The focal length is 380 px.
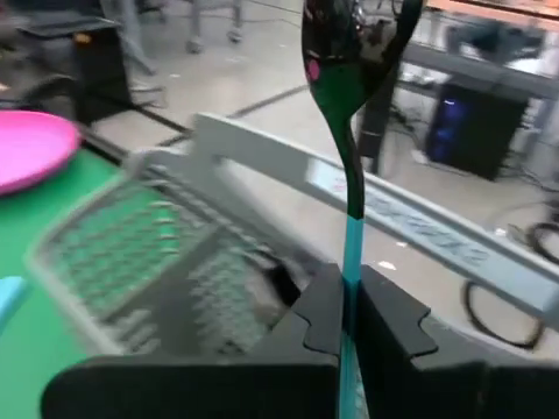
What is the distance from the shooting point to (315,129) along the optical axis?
2.56 metres

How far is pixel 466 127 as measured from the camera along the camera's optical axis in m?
2.11

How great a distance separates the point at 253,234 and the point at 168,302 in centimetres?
6.6

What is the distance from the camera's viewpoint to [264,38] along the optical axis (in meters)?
4.23

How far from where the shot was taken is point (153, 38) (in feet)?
12.97

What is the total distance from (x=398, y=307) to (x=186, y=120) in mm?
2632

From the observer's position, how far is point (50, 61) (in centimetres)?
215.4

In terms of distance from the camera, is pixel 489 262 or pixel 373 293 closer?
pixel 373 293

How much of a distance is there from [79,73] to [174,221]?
2437 mm

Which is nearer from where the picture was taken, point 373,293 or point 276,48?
point 373,293

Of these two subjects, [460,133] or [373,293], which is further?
[460,133]

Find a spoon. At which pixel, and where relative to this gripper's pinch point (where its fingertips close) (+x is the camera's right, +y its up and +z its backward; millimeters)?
[347, 139], offset (-4, 36, 19)

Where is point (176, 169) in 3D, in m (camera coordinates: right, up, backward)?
(-0.062, 0.024, -0.233)

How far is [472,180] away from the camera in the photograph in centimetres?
215.6

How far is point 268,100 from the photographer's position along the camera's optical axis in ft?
9.49

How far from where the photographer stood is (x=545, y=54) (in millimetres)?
2114

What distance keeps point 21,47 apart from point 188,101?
0.97m

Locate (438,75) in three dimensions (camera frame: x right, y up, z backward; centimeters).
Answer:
(107.3, 90.8, -244.7)
